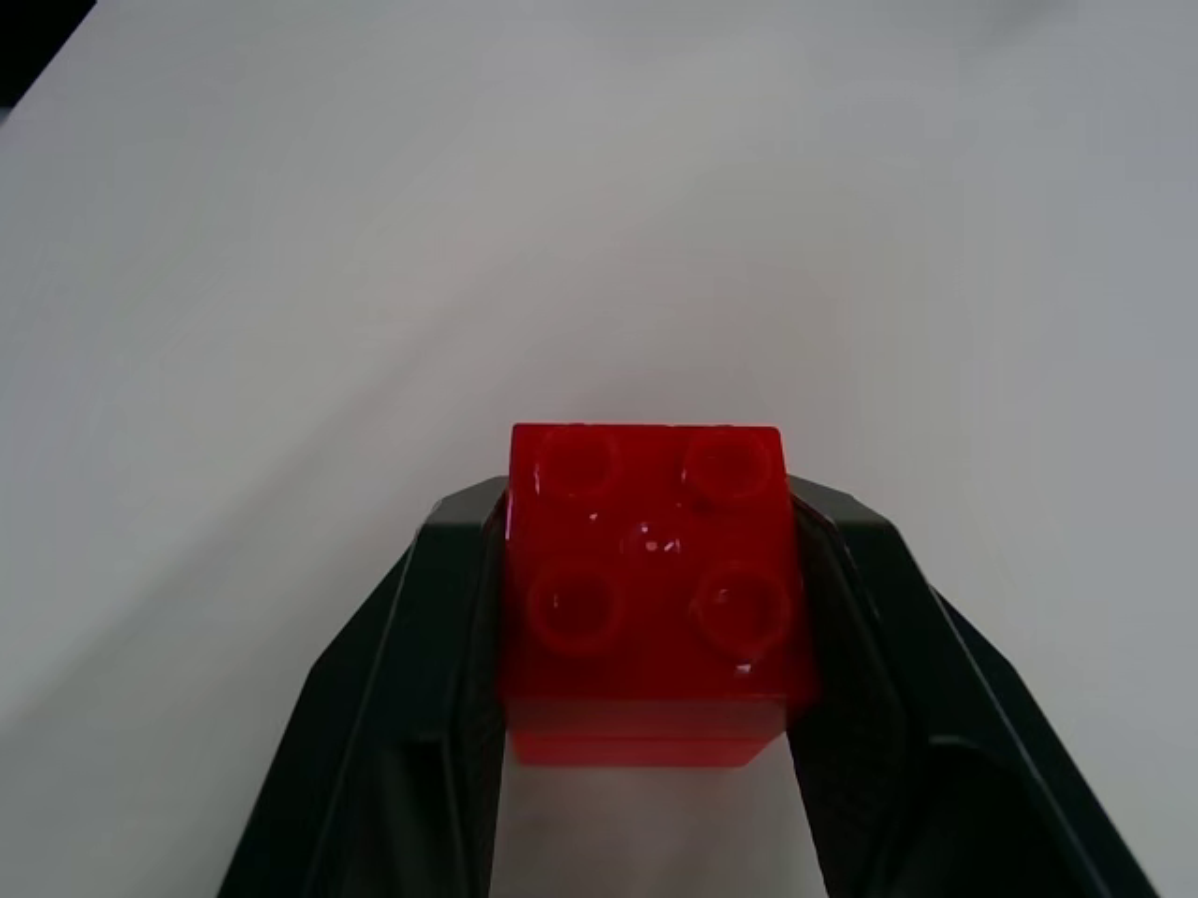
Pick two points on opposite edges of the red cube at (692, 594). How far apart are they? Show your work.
Actual size: about 3.0 cm
Opposite edges: (504, 594), (802, 594)
Size in the image = 802 - 504 = 298 px
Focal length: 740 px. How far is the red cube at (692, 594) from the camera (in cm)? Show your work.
Distance = focal length * actual size / size in the image = 740 * 3.0 / 298 = 7.4 cm
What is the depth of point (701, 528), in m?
0.076
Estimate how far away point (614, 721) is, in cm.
7.6
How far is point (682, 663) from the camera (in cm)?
7.0
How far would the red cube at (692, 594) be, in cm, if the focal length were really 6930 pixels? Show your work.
Distance = focal length * actual size / size in the image = 6930 * 3.0 / 298 = 69.8 cm
